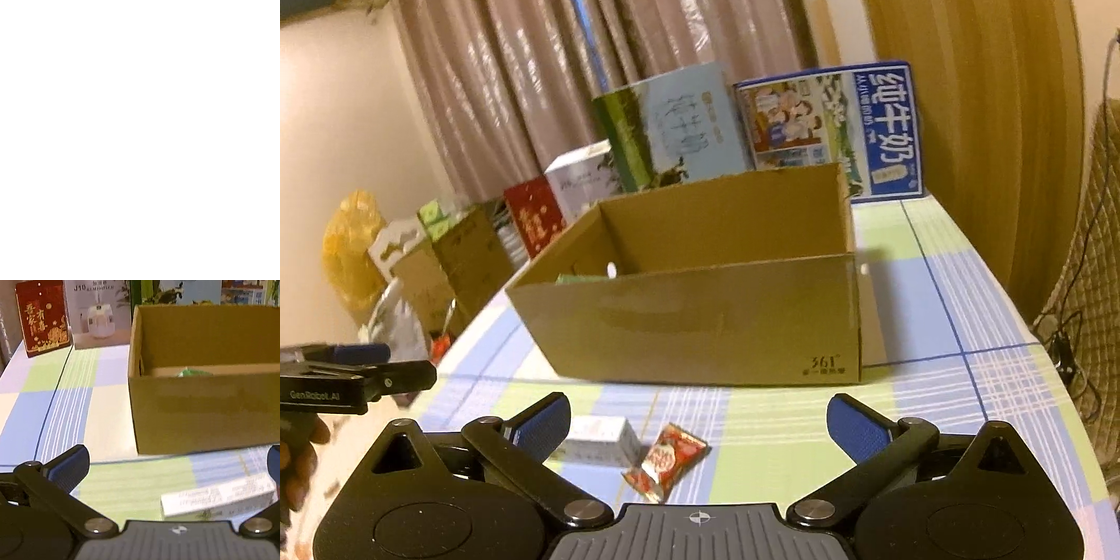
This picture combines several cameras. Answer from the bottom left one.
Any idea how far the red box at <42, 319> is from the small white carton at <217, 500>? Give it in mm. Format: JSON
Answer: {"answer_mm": 493}
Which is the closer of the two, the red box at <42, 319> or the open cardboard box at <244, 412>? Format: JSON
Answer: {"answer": "open cardboard box"}
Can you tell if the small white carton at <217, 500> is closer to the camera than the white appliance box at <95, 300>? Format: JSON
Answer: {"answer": true}
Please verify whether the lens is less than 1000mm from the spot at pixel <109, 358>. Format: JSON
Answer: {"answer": true}
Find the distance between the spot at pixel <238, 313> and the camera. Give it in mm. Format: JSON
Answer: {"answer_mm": 431}
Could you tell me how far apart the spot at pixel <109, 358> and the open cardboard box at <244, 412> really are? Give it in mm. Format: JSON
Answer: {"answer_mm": 338}
